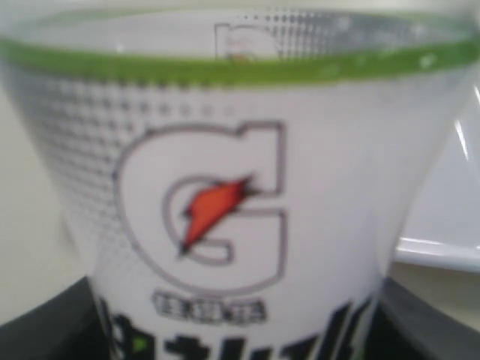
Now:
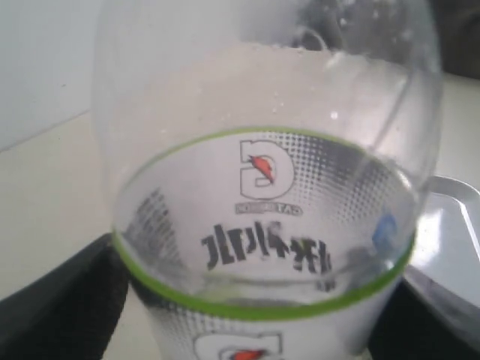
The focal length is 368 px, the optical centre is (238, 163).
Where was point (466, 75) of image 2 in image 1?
out of view
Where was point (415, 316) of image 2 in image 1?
on the gripper
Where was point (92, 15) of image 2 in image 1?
out of view
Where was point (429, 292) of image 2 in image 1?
on the gripper
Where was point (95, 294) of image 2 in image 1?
on the gripper
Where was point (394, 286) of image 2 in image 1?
on the gripper
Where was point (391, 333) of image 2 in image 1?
on the gripper
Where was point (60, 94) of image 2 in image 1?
out of view
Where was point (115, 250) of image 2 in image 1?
on the gripper
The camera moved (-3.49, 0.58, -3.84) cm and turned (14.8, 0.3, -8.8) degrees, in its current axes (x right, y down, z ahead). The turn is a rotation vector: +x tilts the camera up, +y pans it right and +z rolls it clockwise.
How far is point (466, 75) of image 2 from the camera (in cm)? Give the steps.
In image 1: out of view, so can't triangulate
Estimated depth ≈ 66.2 cm
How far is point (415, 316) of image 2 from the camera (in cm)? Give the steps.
In image 1: it moves with the camera, so can't triangulate
Estimated depth ≈ 8.0 cm
